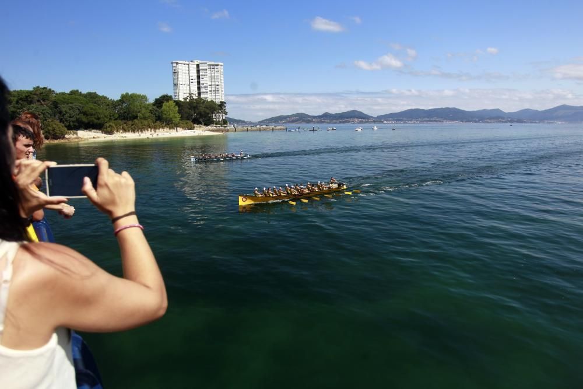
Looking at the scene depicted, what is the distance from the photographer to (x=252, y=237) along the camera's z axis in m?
21.9

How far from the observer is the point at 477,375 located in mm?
10469

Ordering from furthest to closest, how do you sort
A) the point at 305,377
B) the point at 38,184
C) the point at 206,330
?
the point at 206,330
the point at 305,377
the point at 38,184

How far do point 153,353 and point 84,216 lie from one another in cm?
1919

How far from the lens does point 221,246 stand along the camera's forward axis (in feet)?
66.5

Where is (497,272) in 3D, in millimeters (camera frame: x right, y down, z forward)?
(10042, 3789, 16828)

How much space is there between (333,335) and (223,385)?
4062 millimetres

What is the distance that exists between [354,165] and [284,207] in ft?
92.2

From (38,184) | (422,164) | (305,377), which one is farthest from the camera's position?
(422,164)

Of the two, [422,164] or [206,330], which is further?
[422,164]

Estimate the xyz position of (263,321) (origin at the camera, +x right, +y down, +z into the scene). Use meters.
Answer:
(-1.07, 4.77, 12.99)

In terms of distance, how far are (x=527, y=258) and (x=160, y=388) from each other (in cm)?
1857

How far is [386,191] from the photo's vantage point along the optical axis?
1372 inches

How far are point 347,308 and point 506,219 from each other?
1801 cm

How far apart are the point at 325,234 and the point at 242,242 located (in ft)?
17.5

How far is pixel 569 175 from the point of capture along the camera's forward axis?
4434 centimetres

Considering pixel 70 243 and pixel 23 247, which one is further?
pixel 70 243

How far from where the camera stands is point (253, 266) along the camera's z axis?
17.6 metres

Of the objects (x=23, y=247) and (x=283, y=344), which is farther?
(x=283, y=344)

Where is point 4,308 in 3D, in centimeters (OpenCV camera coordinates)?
(-133, 53, 159)

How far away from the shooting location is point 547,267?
1739 centimetres

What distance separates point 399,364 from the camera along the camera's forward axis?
35.6 ft

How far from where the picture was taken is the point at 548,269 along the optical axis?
1727 cm
